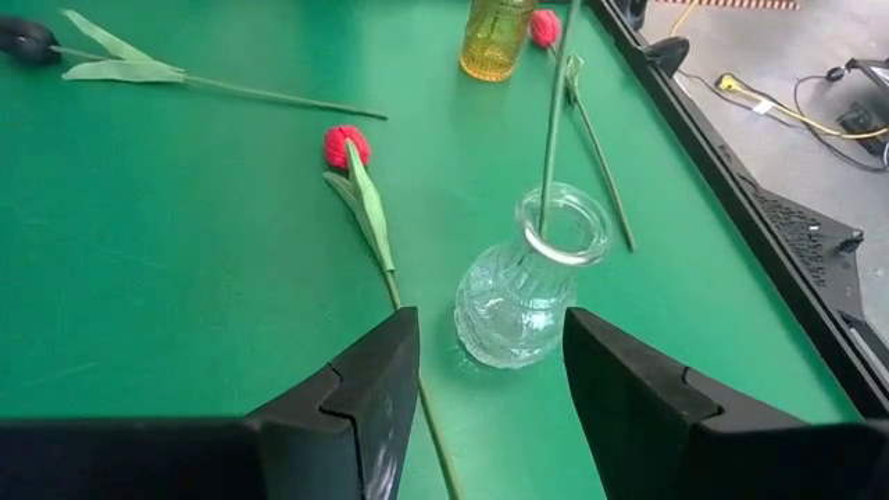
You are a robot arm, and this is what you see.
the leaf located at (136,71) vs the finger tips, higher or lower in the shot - Higher
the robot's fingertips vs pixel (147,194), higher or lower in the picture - Lower
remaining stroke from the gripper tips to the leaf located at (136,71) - 33 centimeters
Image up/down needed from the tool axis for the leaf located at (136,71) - Up
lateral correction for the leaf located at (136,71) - Left
